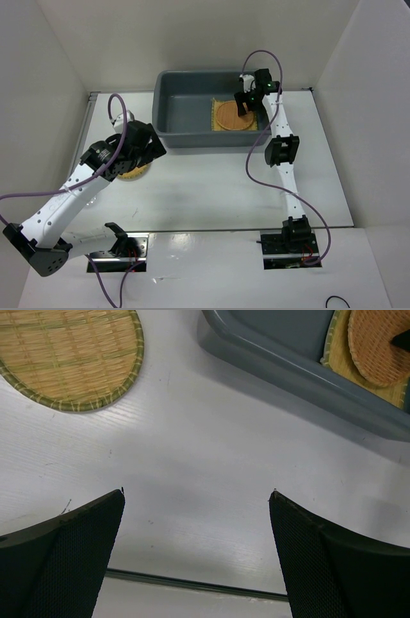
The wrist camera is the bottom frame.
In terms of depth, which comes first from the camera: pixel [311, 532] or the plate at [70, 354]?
Pixel [311, 532].

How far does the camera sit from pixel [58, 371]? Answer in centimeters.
31.3 centimeters.

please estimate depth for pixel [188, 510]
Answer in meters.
0.406 meters.

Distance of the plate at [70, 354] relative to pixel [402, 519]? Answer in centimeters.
71.8 centimeters.

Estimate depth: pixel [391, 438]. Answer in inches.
18.9 inches.

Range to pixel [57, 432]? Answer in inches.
13.1 inches.

